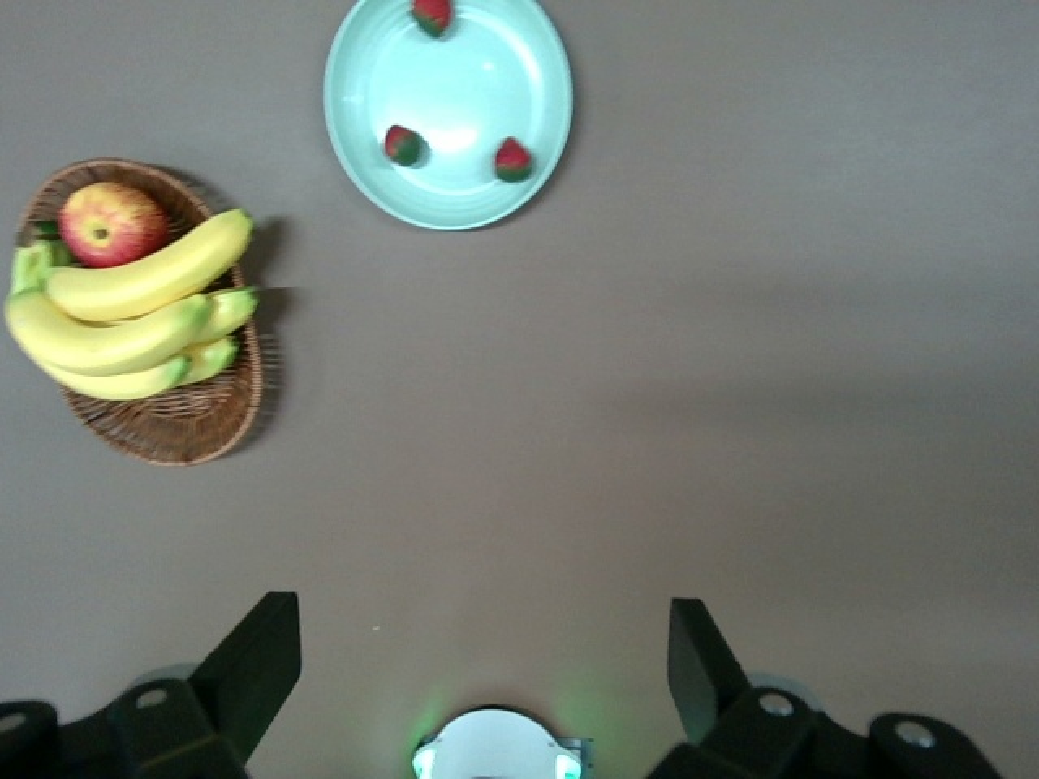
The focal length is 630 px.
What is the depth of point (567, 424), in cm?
59.5
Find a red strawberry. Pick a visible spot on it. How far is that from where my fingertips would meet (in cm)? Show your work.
Where the fingertips would meet: at (485, 634), depth ≈ 16.4 cm
Red strawberry: at (513, 163), depth ≈ 50.0 cm
Ahead = object depth - fingertip depth = 50.0 - 16.4 = 33.6 cm
Right of the fingertips ≈ 0.2 cm
Down from the fingertips ≈ -24.8 cm
Straight-line distance = sqrt(ahead^2 + right^2 + down^2) = sqrt(33.6^2 + 0.2^2 + (-24.8)^2) = 41.8 cm
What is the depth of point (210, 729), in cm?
9.1
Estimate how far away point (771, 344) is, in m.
0.561
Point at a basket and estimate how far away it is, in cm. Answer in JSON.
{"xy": [185, 426], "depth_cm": 60.7}
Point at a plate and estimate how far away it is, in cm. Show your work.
Location: (489, 81)
Edge pixels: (325, 115), (570, 115)
Size in the image = 570 - 325 = 245 px
Actual size ≈ 19.9 cm
Distance from the camera = focal length * actual size / size in the image = 630 * 19.9 / 245 = 51.2 cm
